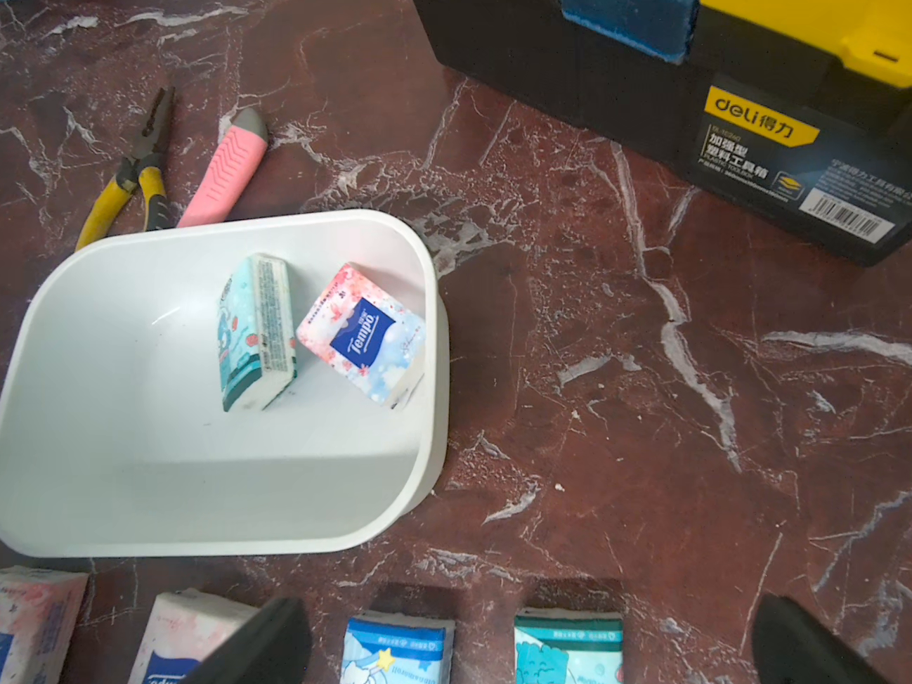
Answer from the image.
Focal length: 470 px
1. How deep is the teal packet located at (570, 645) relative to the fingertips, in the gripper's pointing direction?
8.1 cm
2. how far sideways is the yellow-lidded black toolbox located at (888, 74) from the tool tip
right: 12.4 cm
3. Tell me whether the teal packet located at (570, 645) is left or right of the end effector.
right
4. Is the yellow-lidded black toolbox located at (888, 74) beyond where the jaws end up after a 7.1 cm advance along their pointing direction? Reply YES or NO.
YES
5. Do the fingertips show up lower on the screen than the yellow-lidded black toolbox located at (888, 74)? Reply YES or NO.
YES
